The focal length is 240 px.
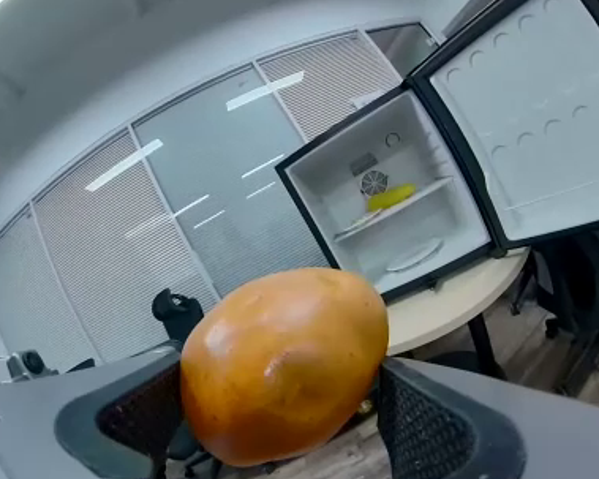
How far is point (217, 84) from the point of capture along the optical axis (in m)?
1.630

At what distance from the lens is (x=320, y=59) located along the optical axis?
68.86 inches

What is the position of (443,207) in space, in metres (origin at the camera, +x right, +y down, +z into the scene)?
(0.452, -0.099, 0.696)

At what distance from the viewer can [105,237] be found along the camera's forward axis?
1.450 m

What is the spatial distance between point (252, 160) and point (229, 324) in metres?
1.690

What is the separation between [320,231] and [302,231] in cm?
101.3

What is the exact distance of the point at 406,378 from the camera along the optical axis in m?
0.065

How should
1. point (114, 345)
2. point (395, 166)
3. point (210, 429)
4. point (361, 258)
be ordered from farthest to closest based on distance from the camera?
point (114, 345) → point (361, 258) → point (395, 166) → point (210, 429)

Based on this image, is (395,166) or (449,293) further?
(395,166)

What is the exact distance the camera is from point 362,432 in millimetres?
977

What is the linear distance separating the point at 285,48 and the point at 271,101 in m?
0.563

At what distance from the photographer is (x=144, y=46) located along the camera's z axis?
5.100ft

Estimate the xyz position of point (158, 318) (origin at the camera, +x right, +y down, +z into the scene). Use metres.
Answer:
(-0.893, 0.508, 1.329)

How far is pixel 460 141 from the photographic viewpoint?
44.0 centimetres

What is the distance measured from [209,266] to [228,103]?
4.041ft

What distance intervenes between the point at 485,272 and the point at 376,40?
2475 millimetres

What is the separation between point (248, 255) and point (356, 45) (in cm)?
206.3

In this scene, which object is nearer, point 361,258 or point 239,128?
point 361,258

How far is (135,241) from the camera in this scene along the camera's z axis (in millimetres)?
1483

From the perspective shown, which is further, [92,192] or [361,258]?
[92,192]

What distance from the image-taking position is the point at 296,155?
1.958ft

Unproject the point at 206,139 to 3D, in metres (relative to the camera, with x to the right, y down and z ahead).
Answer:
(-0.672, -0.734, 1.593)

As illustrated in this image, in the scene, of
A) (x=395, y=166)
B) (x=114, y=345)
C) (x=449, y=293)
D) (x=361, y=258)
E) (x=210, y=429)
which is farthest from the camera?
(x=114, y=345)
